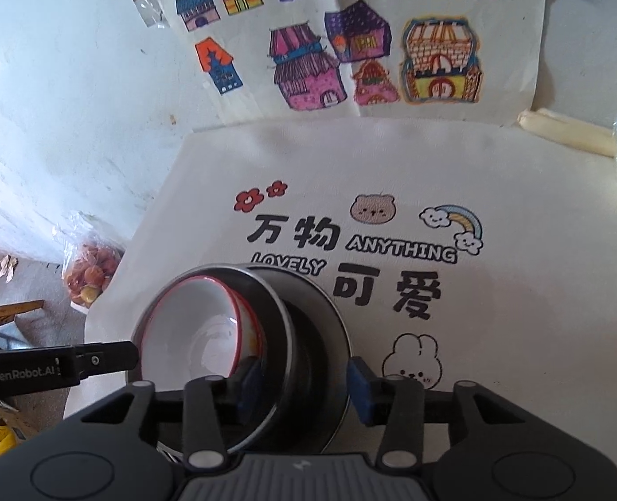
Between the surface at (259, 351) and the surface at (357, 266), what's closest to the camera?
the surface at (259, 351)

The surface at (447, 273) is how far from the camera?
23.0 centimeters

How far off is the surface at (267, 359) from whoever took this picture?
15.2 centimeters

